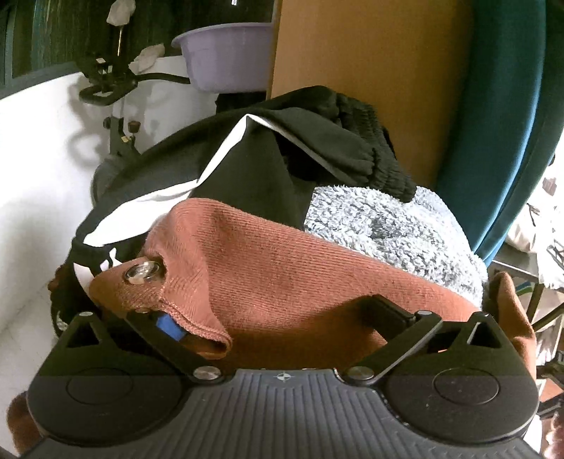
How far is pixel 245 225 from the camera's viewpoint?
0.121 meters

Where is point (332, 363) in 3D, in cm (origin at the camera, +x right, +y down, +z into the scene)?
(2.5, 6.4, 11.5)

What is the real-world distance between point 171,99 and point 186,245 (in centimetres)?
126.3

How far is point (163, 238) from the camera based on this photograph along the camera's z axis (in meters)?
0.117

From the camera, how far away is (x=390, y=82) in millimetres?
293

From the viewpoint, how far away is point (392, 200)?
0.677 feet

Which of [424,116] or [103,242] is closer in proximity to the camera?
[103,242]

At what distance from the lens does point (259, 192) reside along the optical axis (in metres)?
0.177

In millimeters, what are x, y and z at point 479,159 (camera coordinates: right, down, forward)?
(249, -91, 252)

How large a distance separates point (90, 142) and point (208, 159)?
4.388 feet

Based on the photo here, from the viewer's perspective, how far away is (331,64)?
30.7 cm

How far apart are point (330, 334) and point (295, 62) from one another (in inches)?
14.10

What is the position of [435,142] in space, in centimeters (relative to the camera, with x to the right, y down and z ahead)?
(21.7, -12.7, 31.1)

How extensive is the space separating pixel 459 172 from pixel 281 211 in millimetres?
268

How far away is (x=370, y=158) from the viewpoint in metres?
0.202

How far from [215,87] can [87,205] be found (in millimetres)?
1030

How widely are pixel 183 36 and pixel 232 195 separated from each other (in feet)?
1.989

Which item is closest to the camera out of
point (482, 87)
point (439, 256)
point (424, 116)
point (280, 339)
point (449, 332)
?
point (449, 332)

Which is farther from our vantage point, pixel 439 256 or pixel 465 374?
pixel 439 256

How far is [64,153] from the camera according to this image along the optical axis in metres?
0.905

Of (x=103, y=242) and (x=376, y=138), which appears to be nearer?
(x=103, y=242)

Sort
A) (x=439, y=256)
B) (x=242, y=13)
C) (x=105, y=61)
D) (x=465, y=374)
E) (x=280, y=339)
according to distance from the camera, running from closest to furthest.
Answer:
1. (x=465, y=374)
2. (x=280, y=339)
3. (x=439, y=256)
4. (x=105, y=61)
5. (x=242, y=13)

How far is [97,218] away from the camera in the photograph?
0.436 ft
